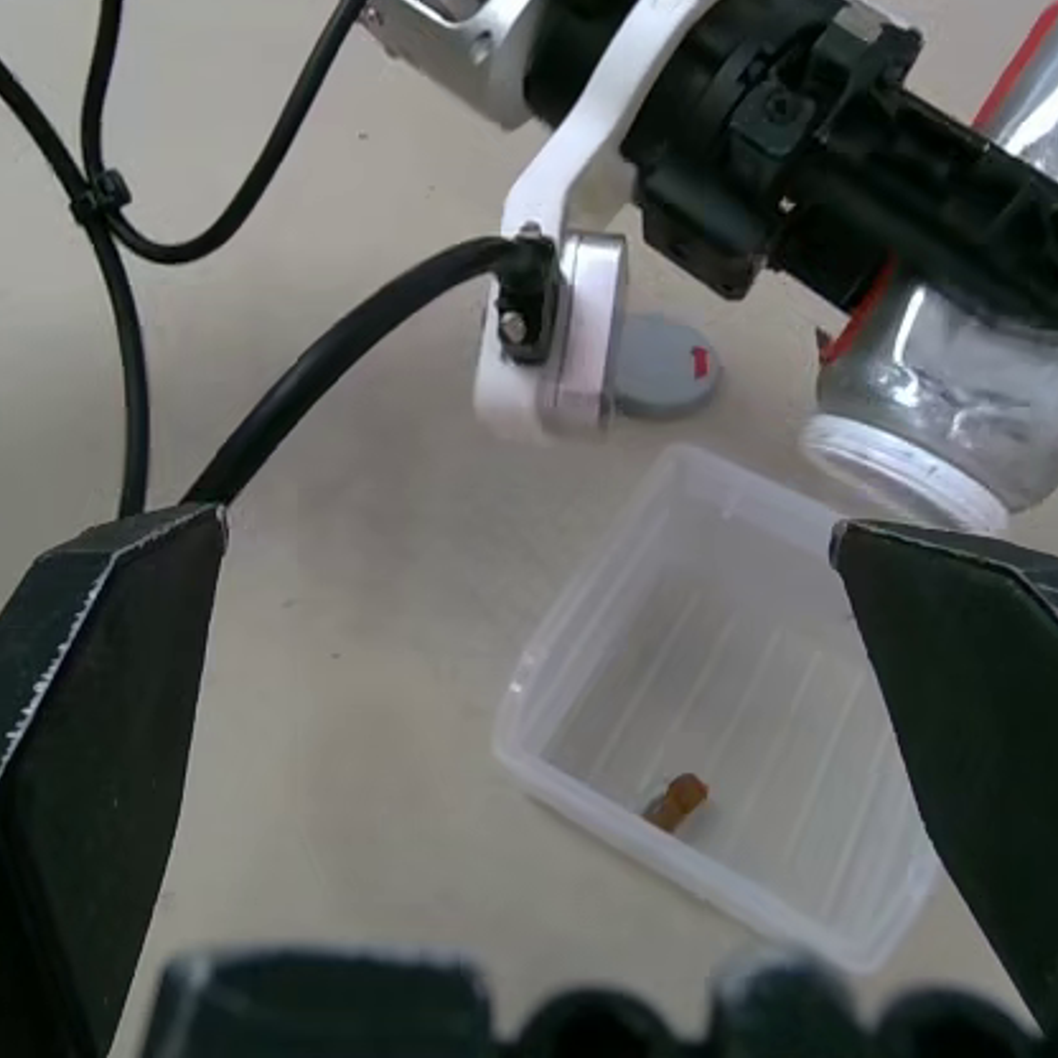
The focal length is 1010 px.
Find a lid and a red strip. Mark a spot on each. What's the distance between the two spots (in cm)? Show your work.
Lid: at (886, 466), depth ≈ 19.4 cm
Red strip: at (863, 309), depth ≈ 20.6 cm
Difference in the image plane ≈ 3.2 cm
Depth difference = 20.6 - 19.4 = 1.2 cm
Straight-line distance = √(difference in the image plane² + depth difference²) = √(3.2² + 1.2²) = 3.4 cm
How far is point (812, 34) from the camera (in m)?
0.20
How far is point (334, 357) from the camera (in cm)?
17.3
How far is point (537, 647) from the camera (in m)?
0.29
